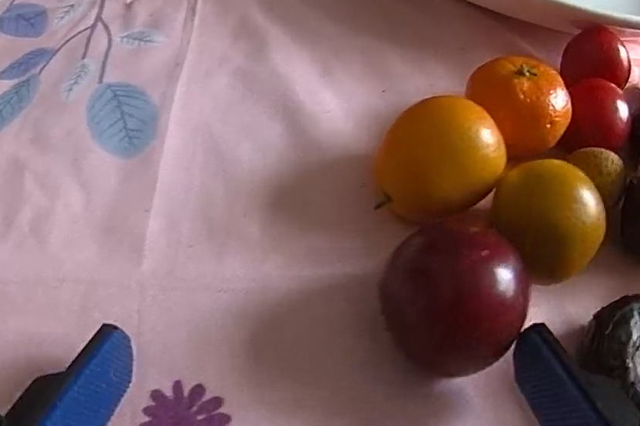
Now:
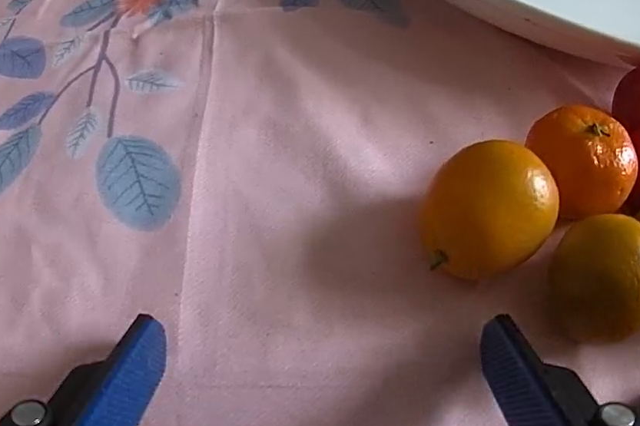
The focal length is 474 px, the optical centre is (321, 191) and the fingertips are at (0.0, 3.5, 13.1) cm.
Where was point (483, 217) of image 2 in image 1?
[430, 164]
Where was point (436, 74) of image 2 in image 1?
[392, 35]
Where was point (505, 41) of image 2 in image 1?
[462, 8]
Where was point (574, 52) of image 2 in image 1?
[527, 19]
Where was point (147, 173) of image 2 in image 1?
[130, 111]
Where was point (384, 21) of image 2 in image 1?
out of view
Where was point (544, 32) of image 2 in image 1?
out of view
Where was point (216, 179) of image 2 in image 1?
[189, 117]
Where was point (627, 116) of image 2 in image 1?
[571, 73]
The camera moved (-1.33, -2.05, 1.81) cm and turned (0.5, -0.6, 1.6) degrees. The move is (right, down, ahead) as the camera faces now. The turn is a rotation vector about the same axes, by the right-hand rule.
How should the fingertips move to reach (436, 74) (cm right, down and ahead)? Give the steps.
Match in image 1: (392, 35)
Lens distortion: small
Corrected for the turn = (392, 35) rotated by (-0.5, 0.6, -1.6) degrees = (393, 37)
Shift in x = 393 - 436 = -43 px
Pixels from centre = 393 - 321 = 72 px
Depth = (focal length * move right - pixels from centre * move ahead) / shift = (474 * (-1.33) - 72 * 1.81) / (-43) = (-630.42 - 130.32) / (-43) = -760.74 / (-43) = 17.7 cm
Right of the camera: about 4.5 cm
Down from the camera: about -4.6 cm
From the fingertips = (right, down, depth) - fingertips = (4.5, -4.6, 17.7) - (0.0, 3.5, 13.1) = (4.5, -8.1, 4.6) cm
Between the fingers? no
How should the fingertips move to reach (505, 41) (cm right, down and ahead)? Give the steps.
Match in image 1: (462, 8)
Lens distortion: too large to triangulate
Depth: about 18.4 cm
Right of the camera: about 7.9 cm
Down from the camera: about -6.4 cm
From the fingertips = (right, down, depth) - fingertips = (7.9, -6.4, 18.4) - (0.0, 3.5, 13.1) = (7.9, -9.9, 5.3) cm
Between the fingers? no
